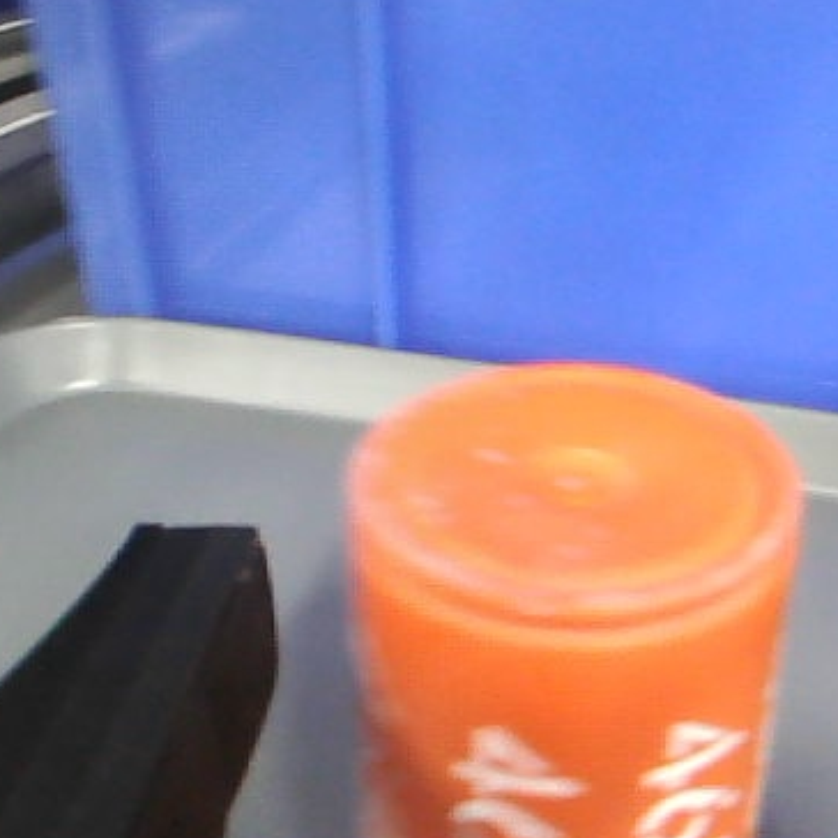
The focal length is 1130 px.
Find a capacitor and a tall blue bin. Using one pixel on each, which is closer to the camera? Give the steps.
Capacitor: pixel (572, 574), depth ≈ 10.2 cm
Tall blue bin: pixel (694, 70), depth ≈ 24.2 cm
Depths: 10.2 < 24.2
Answer: capacitor
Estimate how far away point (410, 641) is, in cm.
10.3
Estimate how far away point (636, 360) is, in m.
0.274
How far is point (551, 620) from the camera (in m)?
0.099
